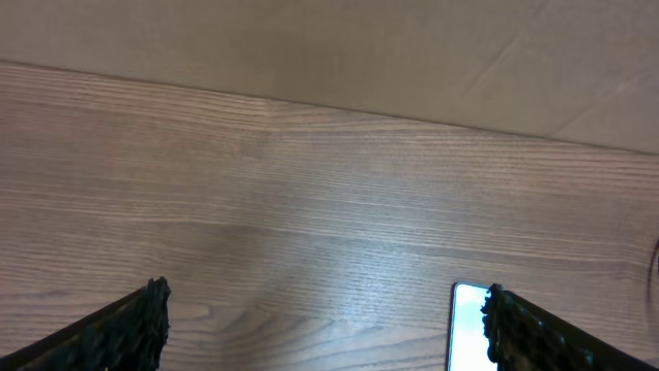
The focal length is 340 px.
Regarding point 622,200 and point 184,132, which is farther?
point 622,200

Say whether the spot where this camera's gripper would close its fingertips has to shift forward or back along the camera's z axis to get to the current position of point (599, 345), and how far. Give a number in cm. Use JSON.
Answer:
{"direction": "back", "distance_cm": 2.7}

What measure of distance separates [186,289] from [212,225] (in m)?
0.073

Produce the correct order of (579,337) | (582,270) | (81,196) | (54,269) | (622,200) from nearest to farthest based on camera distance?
(579,337) → (54,269) → (81,196) → (582,270) → (622,200)

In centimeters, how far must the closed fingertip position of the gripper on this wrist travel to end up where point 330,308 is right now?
28.9

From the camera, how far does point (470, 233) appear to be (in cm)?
40.5

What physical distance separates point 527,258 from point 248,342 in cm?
33.7

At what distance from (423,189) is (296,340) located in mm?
229

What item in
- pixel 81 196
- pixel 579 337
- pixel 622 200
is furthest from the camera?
pixel 622 200

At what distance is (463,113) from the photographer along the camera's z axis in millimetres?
422

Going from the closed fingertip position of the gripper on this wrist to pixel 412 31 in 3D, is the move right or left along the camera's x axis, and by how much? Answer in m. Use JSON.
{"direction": "right", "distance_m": 0.075}

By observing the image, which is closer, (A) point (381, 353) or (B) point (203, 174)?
(A) point (381, 353)

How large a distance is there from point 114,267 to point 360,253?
0.883ft

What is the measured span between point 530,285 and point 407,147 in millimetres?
220

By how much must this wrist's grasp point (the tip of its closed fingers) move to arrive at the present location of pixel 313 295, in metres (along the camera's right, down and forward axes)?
(-0.018, 0.086, 0.273)

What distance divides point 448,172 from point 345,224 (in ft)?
0.490

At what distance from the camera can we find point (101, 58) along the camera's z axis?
1.274 feet

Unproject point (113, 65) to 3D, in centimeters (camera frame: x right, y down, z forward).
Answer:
(-26.3, -14.6, 40.1)

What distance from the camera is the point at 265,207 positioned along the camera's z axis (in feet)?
1.285

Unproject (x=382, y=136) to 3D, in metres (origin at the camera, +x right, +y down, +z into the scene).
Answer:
(0.067, -0.064, 0.432)

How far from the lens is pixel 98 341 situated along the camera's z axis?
6.4 cm

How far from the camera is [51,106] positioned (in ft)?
1.323

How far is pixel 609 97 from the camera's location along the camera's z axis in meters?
0.361

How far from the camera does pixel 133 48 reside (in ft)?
1.206

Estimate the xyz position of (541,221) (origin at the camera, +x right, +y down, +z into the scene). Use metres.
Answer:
(0.264, 0.044, 0.417)

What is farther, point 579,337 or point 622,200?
point 622,200

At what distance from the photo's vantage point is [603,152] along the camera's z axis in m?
0.456
